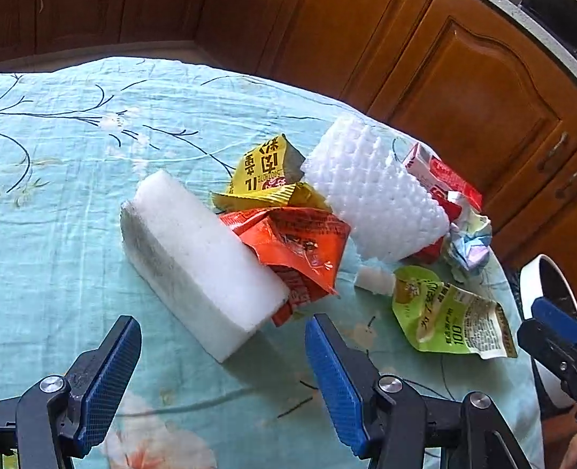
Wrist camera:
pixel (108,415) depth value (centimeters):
7.2
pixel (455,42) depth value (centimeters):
59.4
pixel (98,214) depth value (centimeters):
16.3
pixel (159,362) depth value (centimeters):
13.5
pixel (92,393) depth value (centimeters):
6.5
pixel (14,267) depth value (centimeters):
12.3
